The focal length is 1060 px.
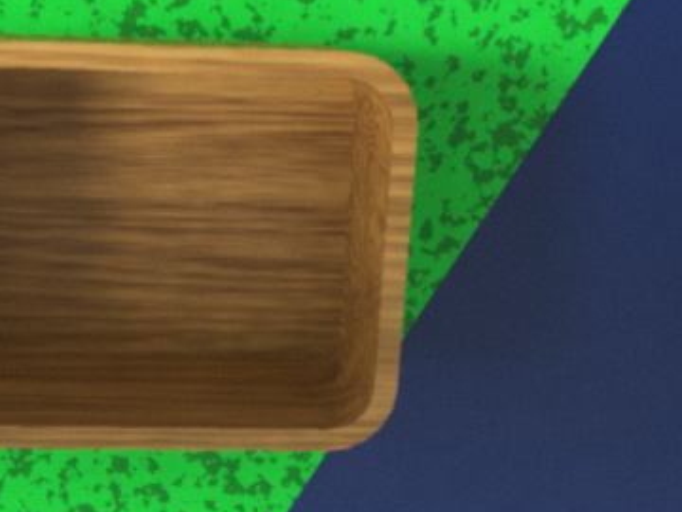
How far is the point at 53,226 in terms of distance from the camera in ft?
0.785

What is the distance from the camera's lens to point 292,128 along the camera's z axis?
24.3 centimetres

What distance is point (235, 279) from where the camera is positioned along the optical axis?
248mm

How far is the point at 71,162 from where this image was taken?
0.776 ft

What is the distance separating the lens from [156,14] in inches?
9.27

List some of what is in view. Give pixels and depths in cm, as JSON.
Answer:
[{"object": "tray", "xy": [125, 241], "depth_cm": 24.3}]

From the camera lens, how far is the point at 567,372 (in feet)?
0.888
